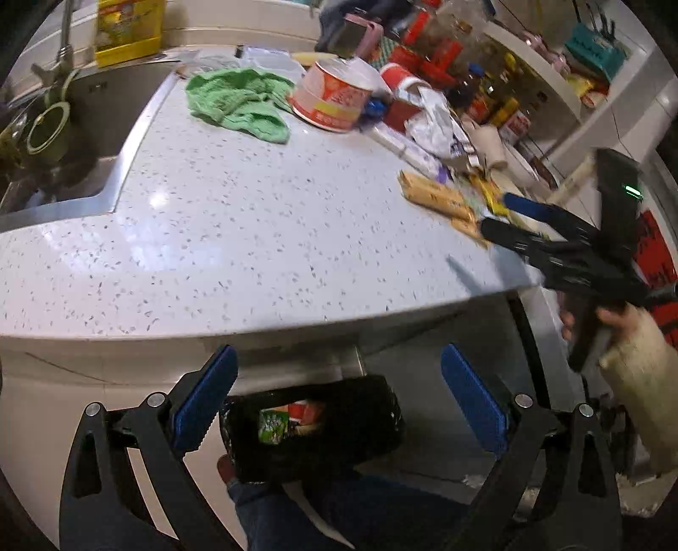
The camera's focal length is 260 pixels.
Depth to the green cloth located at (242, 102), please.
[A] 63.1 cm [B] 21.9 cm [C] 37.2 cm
B
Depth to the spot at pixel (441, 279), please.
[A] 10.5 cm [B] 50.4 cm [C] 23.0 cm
C
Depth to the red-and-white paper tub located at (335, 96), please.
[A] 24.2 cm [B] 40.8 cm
A
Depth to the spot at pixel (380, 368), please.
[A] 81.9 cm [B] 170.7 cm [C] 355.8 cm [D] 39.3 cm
A
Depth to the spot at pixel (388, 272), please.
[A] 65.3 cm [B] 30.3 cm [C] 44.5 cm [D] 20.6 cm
D
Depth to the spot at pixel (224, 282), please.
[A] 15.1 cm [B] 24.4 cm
A
